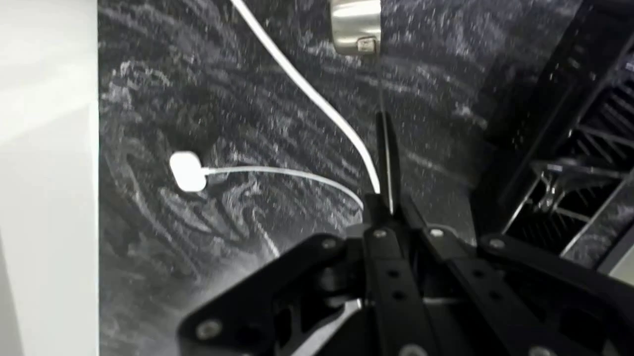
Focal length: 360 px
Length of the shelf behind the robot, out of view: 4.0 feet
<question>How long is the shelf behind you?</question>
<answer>The shelf behind me is 4.0 feet long.</answer>
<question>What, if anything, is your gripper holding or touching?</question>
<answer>The gripper seems to be at a white cord, which runs up to its fingers.</answer>
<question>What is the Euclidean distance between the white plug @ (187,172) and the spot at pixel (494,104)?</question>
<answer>Best guess: 409mm.</answer>
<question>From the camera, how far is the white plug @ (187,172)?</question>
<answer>529mm, roughly.</answer>
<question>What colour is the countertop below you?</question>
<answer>Dark grey with lighter streaks</answer>
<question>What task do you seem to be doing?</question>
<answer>Handling a white cable</answer>
